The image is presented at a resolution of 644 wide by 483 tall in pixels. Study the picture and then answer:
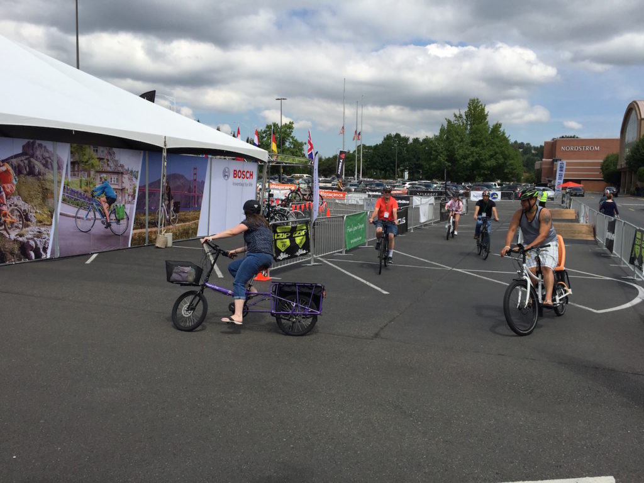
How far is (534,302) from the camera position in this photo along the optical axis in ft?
23.4

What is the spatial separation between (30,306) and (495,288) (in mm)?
7794

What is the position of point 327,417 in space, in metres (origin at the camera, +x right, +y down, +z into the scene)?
(0.04, 1.37, 4.35)

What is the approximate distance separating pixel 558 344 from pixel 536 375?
1.36 m

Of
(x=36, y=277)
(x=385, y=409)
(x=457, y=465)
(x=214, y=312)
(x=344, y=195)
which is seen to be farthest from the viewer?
(x=344, y=195)

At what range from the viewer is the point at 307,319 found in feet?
22.7

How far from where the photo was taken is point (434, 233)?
2241 cm

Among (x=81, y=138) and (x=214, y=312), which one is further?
(x=81, y=138)

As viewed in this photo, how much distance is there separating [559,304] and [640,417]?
11.7 ft

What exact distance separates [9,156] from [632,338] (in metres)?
11.8

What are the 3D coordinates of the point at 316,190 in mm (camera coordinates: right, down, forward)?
(-191, -1635, 17844)

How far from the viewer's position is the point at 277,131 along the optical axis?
6309 cm

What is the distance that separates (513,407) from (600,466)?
3.41 feet

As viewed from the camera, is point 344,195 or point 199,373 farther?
point 344,195

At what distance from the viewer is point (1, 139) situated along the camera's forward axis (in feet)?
37.6

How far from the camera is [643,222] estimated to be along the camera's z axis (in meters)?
30.0

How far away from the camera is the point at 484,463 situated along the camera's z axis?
3.66 meters

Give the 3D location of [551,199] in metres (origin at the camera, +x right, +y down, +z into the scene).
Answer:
(22.90, -4.17, 55.72)

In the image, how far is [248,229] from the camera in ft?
23.0

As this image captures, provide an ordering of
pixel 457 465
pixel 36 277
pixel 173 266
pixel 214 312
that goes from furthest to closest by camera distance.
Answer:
pixel 36 277 → pixel 214 312 → pixel 173 266 → pixel 457 465

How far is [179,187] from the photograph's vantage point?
16688 millimetres

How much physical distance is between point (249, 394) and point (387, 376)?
137 centimetres

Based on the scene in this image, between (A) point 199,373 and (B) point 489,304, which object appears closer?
(A) point 199,373
